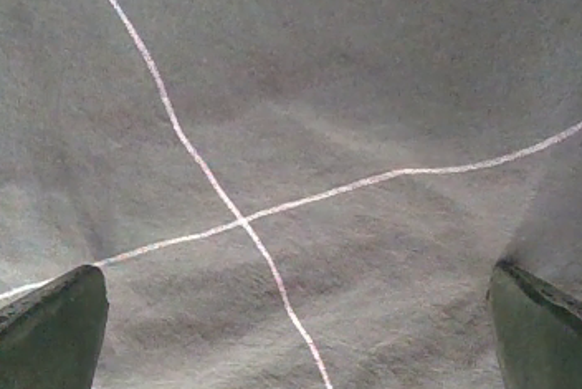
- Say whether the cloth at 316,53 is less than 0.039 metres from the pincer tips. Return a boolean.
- False
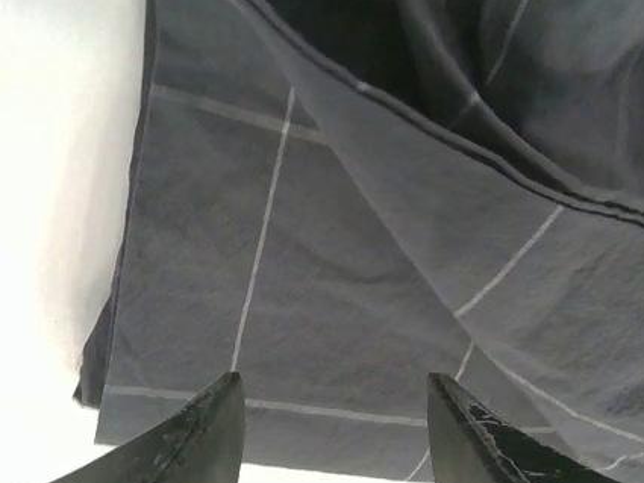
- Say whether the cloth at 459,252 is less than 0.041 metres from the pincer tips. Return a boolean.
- False
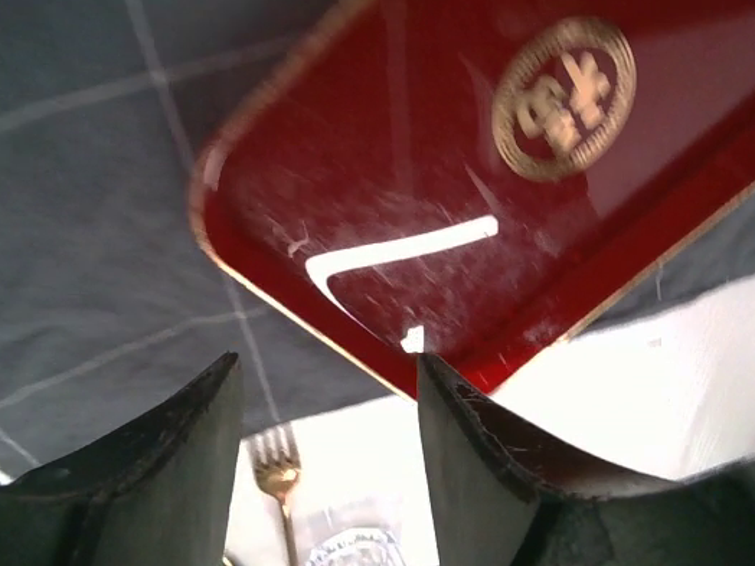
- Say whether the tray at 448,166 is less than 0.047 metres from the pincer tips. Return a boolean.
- False
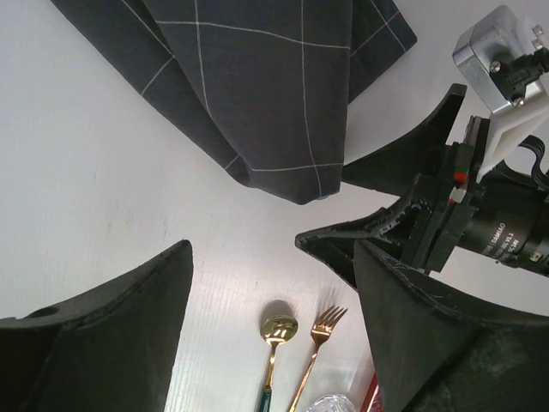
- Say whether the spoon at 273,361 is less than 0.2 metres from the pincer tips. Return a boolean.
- False
